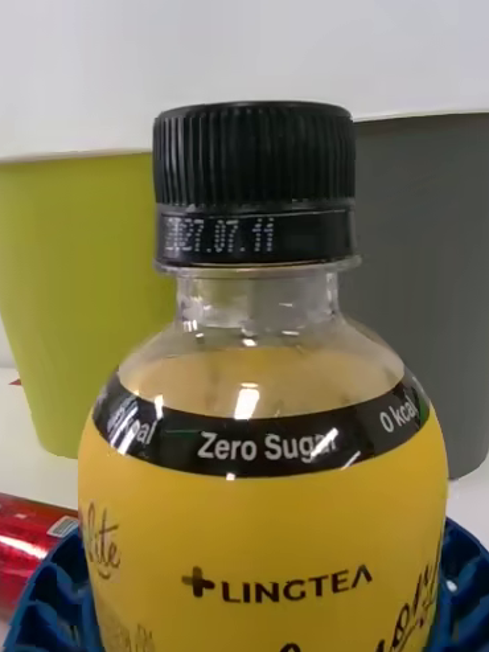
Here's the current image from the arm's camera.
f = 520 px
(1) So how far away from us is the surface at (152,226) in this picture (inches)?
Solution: 14 inches.
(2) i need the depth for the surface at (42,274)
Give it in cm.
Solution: 36 centimetres.
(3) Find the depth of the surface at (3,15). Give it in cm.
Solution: 52 centimetres.
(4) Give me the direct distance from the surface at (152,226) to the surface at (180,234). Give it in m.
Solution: 0.28 metres.
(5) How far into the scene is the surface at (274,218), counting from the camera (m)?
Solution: 0.08 metres.
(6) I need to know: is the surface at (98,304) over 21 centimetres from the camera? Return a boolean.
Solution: True
